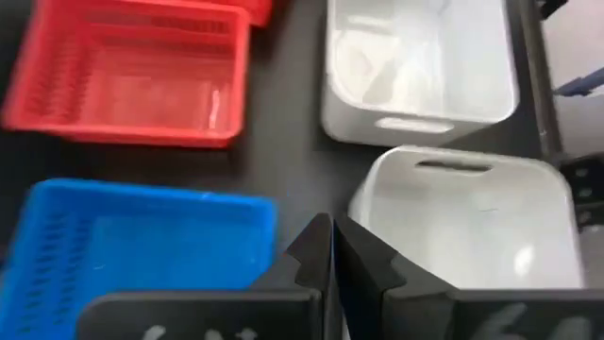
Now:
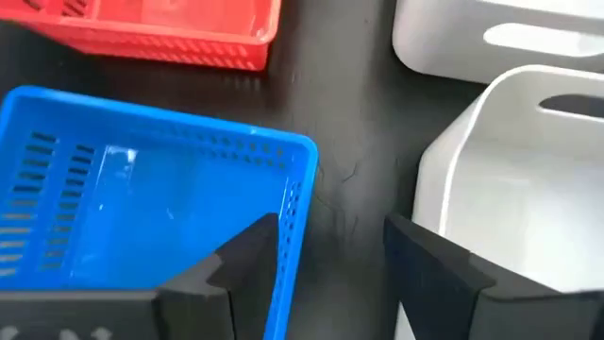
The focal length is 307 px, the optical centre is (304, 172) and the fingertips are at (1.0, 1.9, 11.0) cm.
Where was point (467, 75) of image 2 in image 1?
[375, 142]
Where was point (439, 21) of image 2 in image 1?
[347, 116]
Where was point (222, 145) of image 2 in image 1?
[199, 207]
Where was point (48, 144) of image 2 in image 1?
[61, 220]
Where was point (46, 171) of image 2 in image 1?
[60, 241]
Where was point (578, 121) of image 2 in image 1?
[443, 173]
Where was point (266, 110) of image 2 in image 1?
[231, 176]
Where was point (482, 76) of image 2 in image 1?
[385, 143]
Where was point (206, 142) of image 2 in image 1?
[185, 208]
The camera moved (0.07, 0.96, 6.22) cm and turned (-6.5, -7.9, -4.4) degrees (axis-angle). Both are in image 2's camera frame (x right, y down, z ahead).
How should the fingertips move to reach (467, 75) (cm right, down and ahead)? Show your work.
Match in image 1: (375, 142)
Lens distortion: small
With the camera's turn undone = (375, 142) rotated by (6.5, 7.9, 4.4) degrees = (427, 112)
Parallax in x = 427 - 467 = -40 px
Pixels from centre = 427 - 304 = 123 px
Depth = (focal length * move right - pixels from centre * move ahead) / parallax = (307 * 0.07 - 123 * 6.22) / (-40) = (21.49 - 765.06) / (-40) = -743.57 / (-40) = 18.6 cm
Right of the camera: about 10.0 cm
Down from the camera: about -6.0 cm
From the fingertips = (right, down, depth) - fingertips = (10.0, -6.0, 18.6) - (1.0, 1.9, 11.0) = (9.0, -7.9, 7.6) cm
Is that point where the fingertips would close? no
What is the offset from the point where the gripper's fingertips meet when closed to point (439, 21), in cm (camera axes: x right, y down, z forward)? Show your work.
Match in image 1: (347, 116)
Lens distortion: small
With the camera's turn undone = (347, 116) rotated by (6.5, 7.9, 4.4) degrees = (399, 82)
Parallax in y = 82 - 21 = 61 px
Pixels from centre = 82 - 172 = -90 px
Depth = (focal length * move down - pixels from centre * move ahead) / parallax = (307 * 0.96 - (-90) * 6.22) / 61 = (294.72 - (-559.8)) / 61 = 854.52 / 61 = 14.0 cm
Right of the camera = (x - centre x) * depth / focal length = (439 - 304) * 14.0 / 307 = 6.2 cm
Down from the camera = (y - centre y) * depth / focal length = (21 - 172) * 14.0 / 307 = -6.9 cm
From the fingertips = (right, down, depth) - fingertips = (6.2, -6.9, 14.0) - (1.0, 1.9, 11.0) = (5.2, -8.8, 3.0) cm
Is that point where the fingertips would close? no
